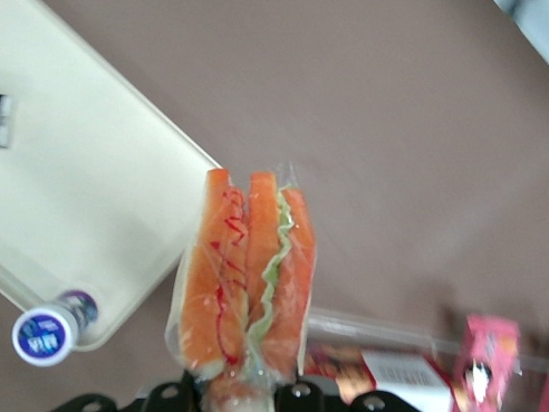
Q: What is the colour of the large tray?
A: The large tray is white.
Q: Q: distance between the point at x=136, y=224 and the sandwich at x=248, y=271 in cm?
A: approx. 37.5 cm
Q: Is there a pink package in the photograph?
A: Yes, there is.
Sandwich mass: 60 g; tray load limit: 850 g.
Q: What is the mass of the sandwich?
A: The mass of the sandwich is 60 g.
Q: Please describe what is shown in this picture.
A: A black gripper is positioned at a wrapped sandwich, with a white tray, a small bottle with a round cap and some packaged items nearby on a plain surface.
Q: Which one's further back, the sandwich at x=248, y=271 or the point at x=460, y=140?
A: the point at x=460, y=140
